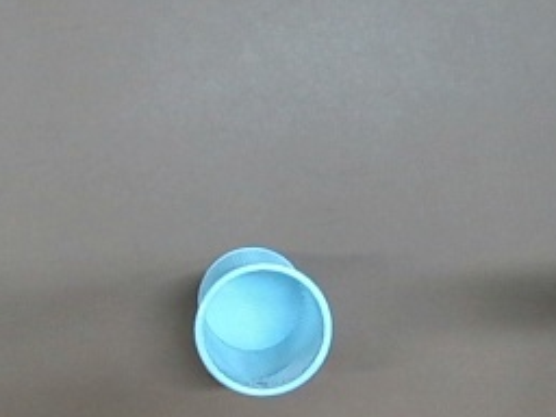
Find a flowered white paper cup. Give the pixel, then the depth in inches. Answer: There isn't a flowered white paper cup in this view.
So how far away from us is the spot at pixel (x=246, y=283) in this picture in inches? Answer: The depth is 24.9 inches.
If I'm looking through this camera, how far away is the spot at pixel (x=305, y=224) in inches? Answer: It's roughly 25.3 inches from the lens.
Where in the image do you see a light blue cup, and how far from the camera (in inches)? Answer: (x=266, y=322), 25.1 inches
